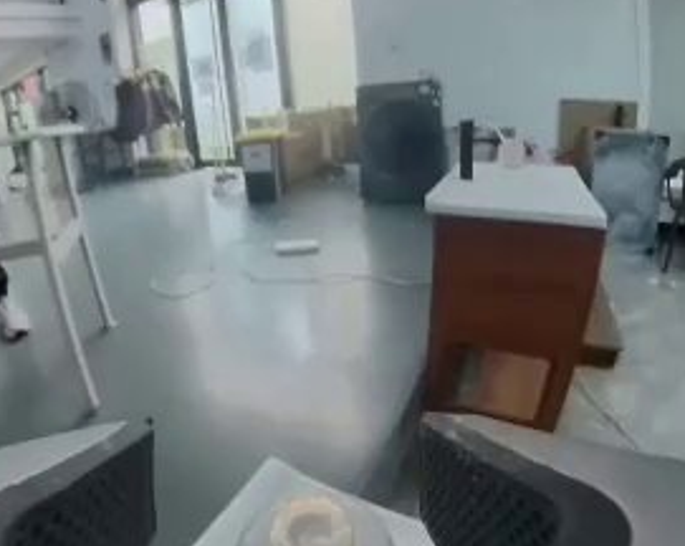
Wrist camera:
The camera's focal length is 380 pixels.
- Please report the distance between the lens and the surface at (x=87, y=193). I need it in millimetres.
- About 4056 mm
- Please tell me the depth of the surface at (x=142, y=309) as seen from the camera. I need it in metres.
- About 1.471 m
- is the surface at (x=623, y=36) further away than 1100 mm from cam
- Yes
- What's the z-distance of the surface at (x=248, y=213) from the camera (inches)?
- About 106.5 in
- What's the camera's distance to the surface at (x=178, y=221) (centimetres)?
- About 266.8 cm
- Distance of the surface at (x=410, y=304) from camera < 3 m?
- Yes
